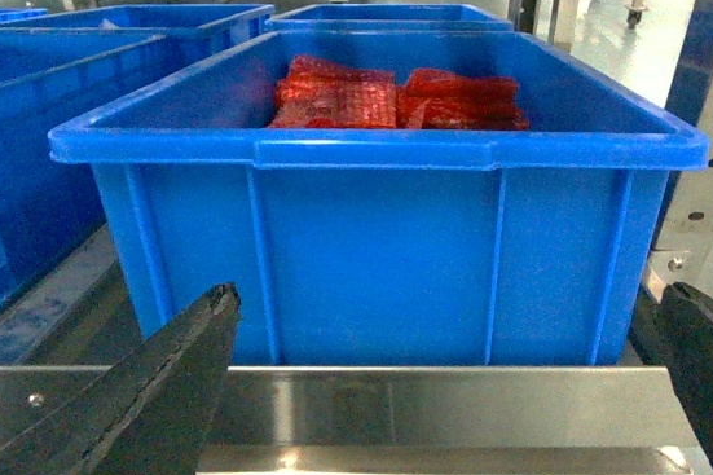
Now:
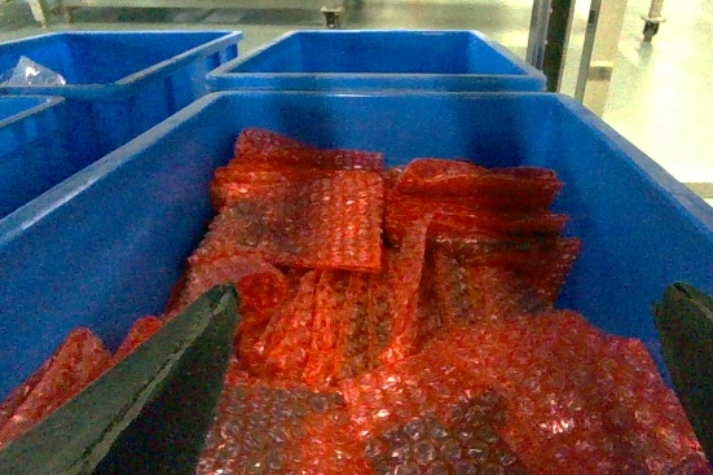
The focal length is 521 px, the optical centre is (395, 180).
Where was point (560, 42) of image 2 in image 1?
[533, 7]
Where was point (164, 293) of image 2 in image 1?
hidden
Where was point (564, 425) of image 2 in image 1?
hidden
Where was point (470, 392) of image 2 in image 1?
hidden
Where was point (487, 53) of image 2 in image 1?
[475, 16]
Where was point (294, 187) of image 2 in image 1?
[334, 89]
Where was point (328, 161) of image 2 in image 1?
[355, 76]
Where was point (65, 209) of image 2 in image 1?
[214, 66]
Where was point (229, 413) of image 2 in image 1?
hidden
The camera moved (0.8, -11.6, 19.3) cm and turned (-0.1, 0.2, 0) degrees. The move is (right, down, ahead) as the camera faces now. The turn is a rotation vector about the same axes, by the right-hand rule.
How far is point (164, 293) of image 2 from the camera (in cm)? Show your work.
In image 1: hidden, so can't triangulate
Estimated depth ≈ 36.0 cm
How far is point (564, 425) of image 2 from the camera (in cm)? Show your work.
In image 1: hidden, so can't triangulate
Estimated depth ≈ 21.5 cm
